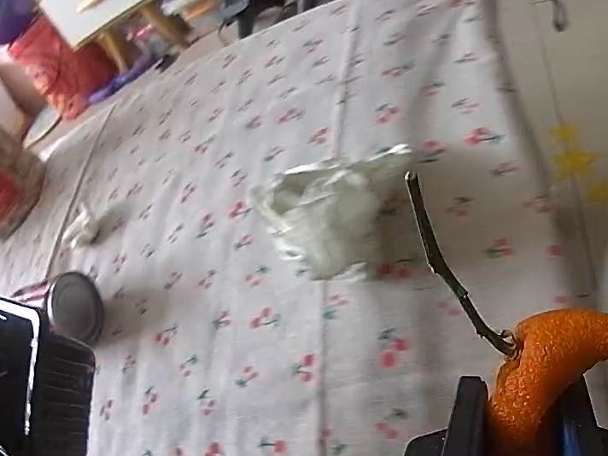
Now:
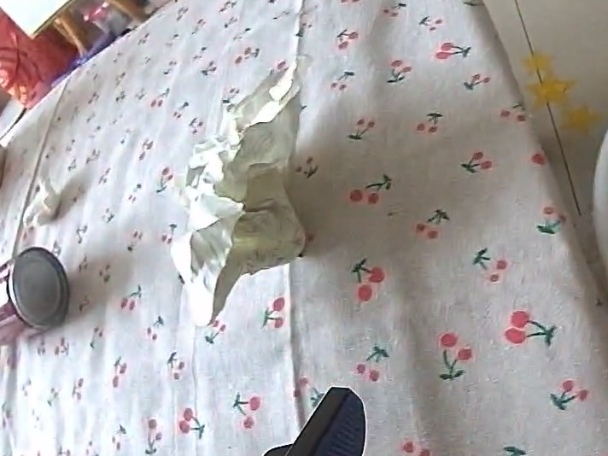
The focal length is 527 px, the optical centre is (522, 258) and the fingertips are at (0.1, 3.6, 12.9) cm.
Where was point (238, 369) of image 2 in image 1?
[267, 413]
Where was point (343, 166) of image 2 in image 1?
[376, 240]
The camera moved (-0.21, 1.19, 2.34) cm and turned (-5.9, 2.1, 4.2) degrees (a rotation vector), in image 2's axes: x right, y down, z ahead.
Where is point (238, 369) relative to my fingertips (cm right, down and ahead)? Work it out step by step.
In image 1: (267, 413)
Lens distortion: too large to triangulate
Depth ≈ 19.8 cm
Right of the camera ≈ -12.1 cm
Down from the camera ≈ 4.7 cm
Offset = (right, down, depth) - fingertips = (-12.1, 4.7, 19.8) - (0.1, 3.6, 12.9) = (-12.2, 1.1, 6.9) cm
Between the fingers? no
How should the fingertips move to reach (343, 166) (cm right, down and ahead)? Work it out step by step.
In image 1: (376, 240)
Lens distortion: too large to triangulate
Depth ≈ 22.9 cm
Right of the camera ≈ -8.2 cm
Down from the camera ≈ -4.2 cm
Offset = (right, down, depth) - fingertips = (-8.2, -4.2, 22.9) - (0.1, 3.6, 12.9) = (-8.3, -7.8, 10.0) cm
Between the fingers? no
